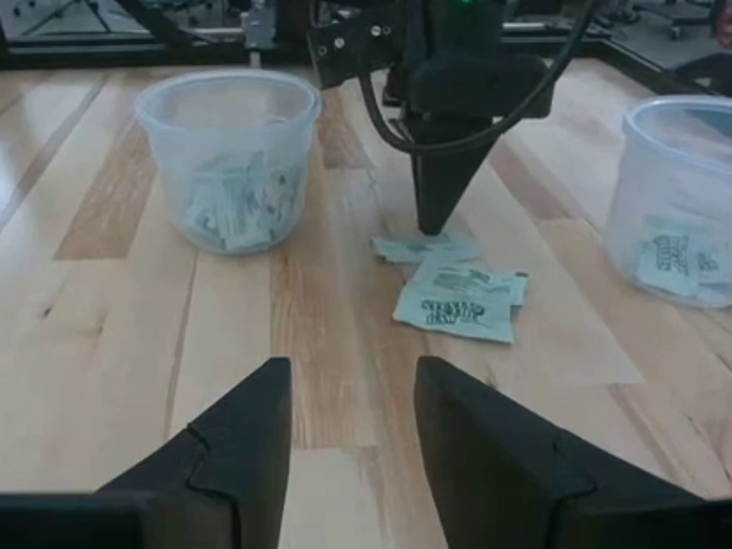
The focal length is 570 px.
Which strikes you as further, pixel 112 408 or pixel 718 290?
pixel 718 290

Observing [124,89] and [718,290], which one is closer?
[718,290]

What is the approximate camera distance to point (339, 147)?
1.592ft

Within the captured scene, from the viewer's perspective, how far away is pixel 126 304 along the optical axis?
0.30 m

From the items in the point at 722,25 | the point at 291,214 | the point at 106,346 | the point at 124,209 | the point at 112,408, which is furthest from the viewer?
the point at 722,25

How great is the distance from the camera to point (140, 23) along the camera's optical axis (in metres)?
0.64

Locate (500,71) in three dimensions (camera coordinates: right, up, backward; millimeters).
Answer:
(60, 93, -271)

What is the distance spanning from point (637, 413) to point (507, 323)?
0.07 metres

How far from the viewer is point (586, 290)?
13.46 inches

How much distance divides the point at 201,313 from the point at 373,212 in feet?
0.49

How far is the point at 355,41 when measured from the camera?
1.035 feet

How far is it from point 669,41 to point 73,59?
4004 millimetres

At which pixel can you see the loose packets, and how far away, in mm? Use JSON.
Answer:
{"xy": [455, 292], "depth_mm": 327}

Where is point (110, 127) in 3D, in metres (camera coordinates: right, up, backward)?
(-0.236, 0.135, -0.503)

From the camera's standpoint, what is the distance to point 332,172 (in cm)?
44.7

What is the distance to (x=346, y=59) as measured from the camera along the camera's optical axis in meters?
0.32

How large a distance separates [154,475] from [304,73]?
0.65 m

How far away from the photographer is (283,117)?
1.170ft
